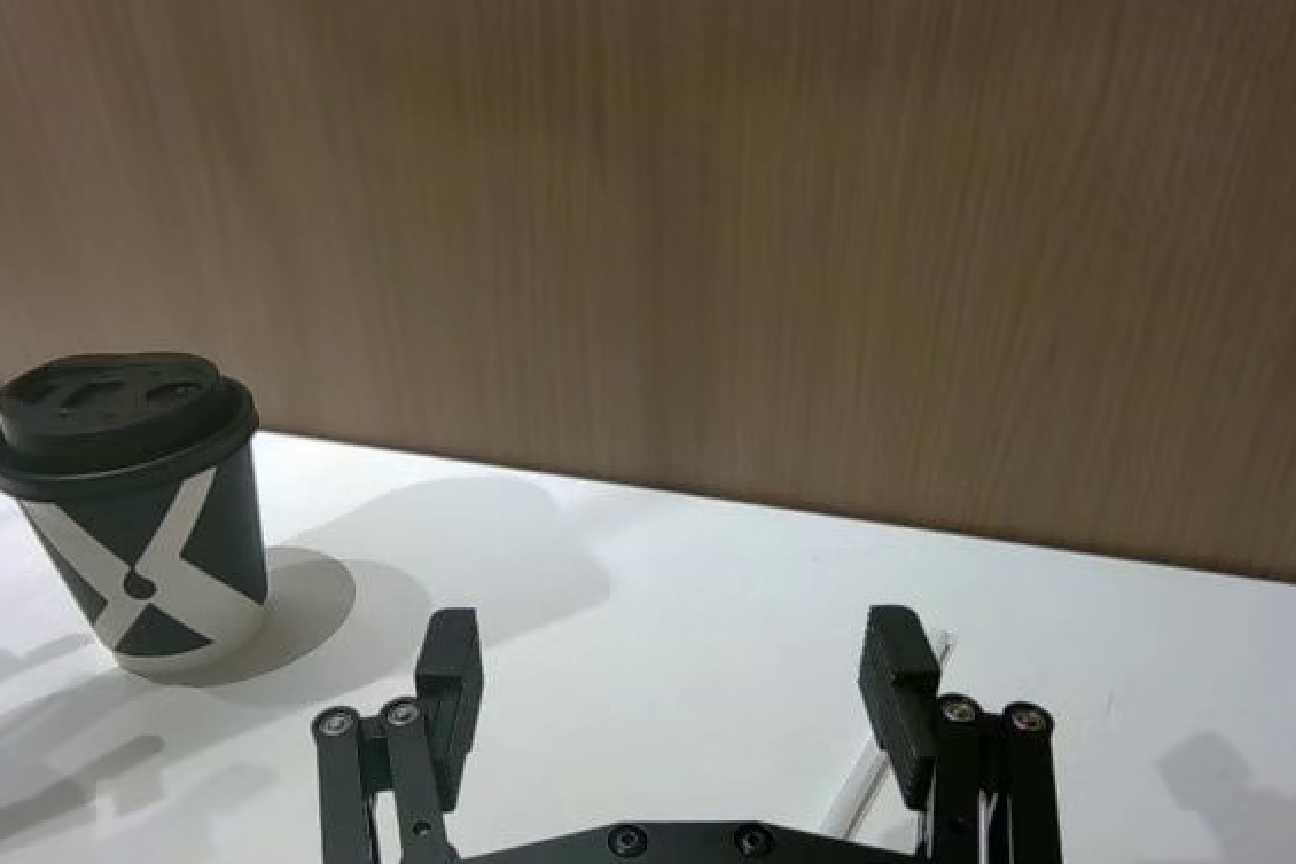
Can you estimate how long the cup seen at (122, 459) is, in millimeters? 121
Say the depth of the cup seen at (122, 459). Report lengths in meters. 0.297
